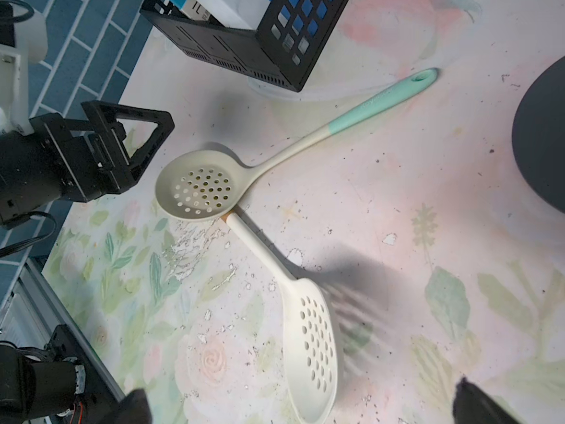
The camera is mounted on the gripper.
Q: How far apart are the fingertips and the handle near (421,79)?
A: ~30.0 centimetres
